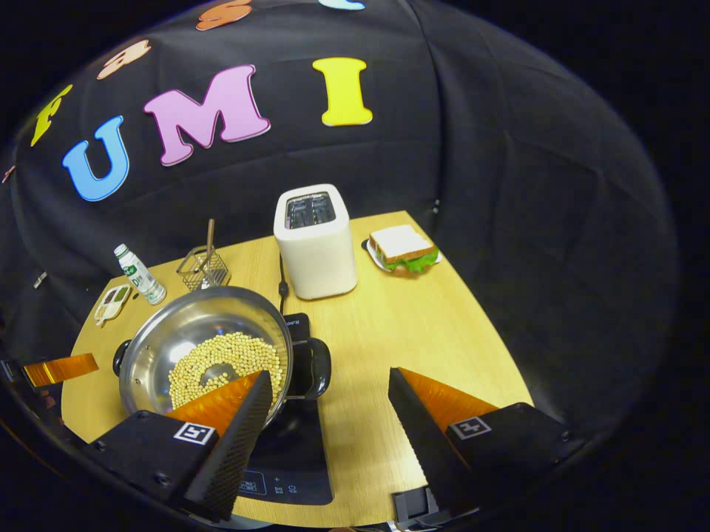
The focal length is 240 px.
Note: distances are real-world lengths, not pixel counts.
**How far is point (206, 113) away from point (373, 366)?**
It's about 861mm.

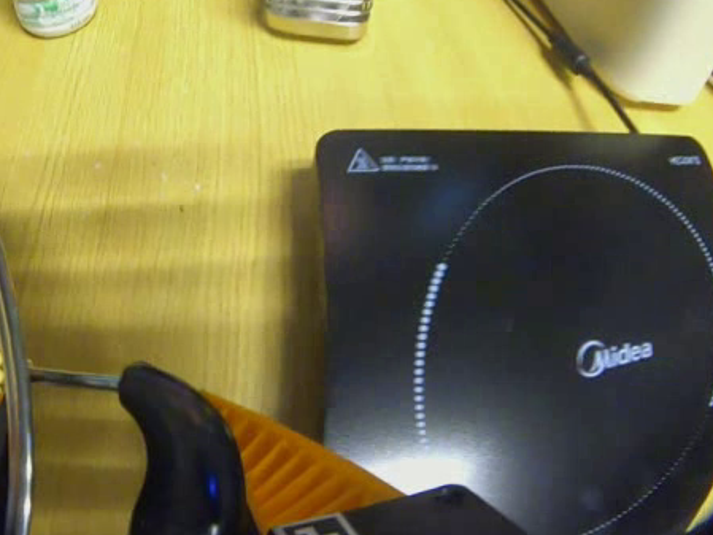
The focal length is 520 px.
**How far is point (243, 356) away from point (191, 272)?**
It's about 57mm.

